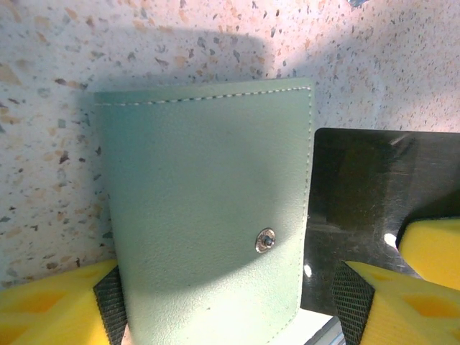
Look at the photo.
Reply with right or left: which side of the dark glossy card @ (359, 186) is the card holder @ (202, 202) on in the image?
Left

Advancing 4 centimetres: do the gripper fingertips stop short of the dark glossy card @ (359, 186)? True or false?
False

